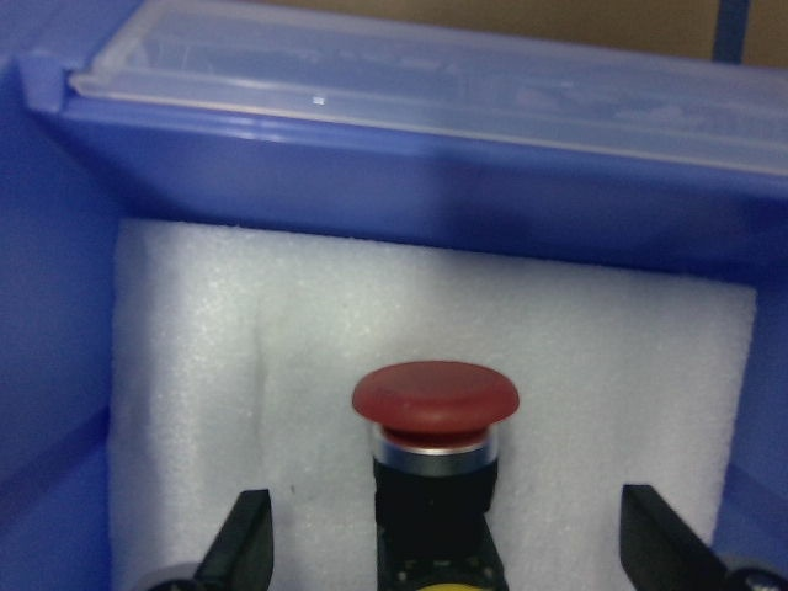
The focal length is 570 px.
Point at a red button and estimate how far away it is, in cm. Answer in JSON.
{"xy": [435, 395], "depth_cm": 13.1}
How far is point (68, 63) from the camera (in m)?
0.10
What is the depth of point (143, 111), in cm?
10.8
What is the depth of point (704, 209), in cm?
12.7
